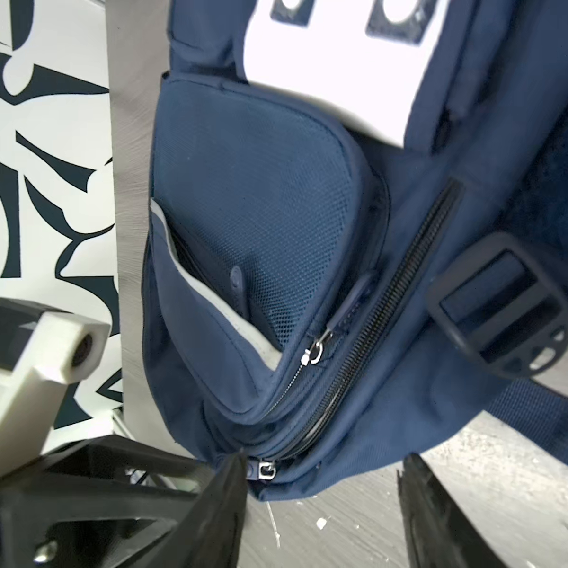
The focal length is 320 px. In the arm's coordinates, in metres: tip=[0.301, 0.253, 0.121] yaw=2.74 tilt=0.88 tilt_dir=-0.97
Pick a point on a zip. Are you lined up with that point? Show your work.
Zip: at (375, 328)
Spot straight below the gripper: (463, 382)
Gap right in the picture ~ -0.015 m
Gap up in the picture ~ 0.032 m
Picture right, in the arm's axes = (cos(yaw), sin(yaw)) = (cos(2.74), sin(2.74)) = (-0.920, 0.391)
Picture up, in the arm's axes = (-sin(yaw), cos(yaw)) = (-0.391, -0.920)
Move = gap right * picture right + gap up * picture up = -0.015 * (-0.920, 0.391) + 0.032 * (-0.391, -0.920) = (0.001, -0.035) m
New position = tip + move = (0.301, 0.253) + (0.001, -0.035) = (0.302, 0.218) m
Length of the move = sqrt(0.001**2 + (-0.035)**2) = 0.035 m
Lined up (within 0.02 m)? 0.035 >= 0.02, so no
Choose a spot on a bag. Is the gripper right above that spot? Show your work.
Bag: at (368, 280)
Spot straight below the gripper: (463, 382)
Gap right in the picture ~ -0.016 m
Gap up in the picture ~ 0.051 m
Picture right, in the arm's axes = (cos(yaw), sin(yaw)) = (cos(2.74), sin(2.74)) = (-0.920, 0.391)
Picture up, in the arm's axes = (-sin(yaw), cos(yaw)) = (-0.391, -0.920)
Move = gap right * picture right + gap up * picture up = -0.016 * (-0.920, 0.391) + 0.051 * (-0.391, -0.920) = (-0.005, -0.053) m
New position = tip + move = (0.301, 0.253) + (-0.005, -0.053) = (0.296, 0.200) m
Length of the move = sqrt((-0.005)**2 + (-0.053)**2) = 0.053 m
Lined up (within 0.02 m)? 0.053 >= 0.02, so no
